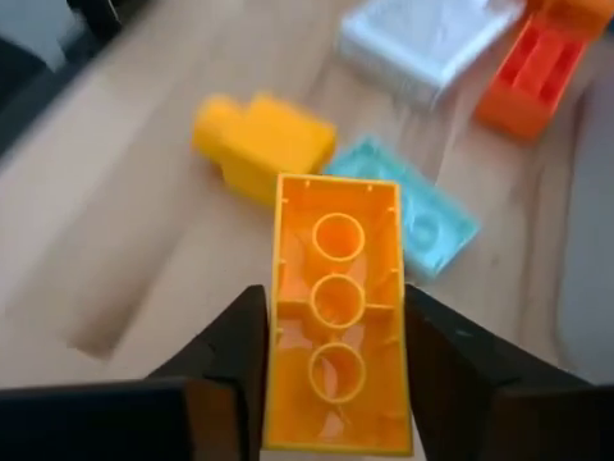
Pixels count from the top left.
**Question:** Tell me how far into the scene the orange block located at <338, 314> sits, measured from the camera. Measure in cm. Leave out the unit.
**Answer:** 10.0

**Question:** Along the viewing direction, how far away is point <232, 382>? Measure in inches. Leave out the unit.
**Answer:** 2.4

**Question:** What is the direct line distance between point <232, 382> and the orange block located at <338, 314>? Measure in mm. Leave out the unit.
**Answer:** 42

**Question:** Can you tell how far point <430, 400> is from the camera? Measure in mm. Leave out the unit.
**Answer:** 81

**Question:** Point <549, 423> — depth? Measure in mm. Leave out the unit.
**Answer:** 49

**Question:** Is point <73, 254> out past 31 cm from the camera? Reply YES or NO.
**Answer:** NO

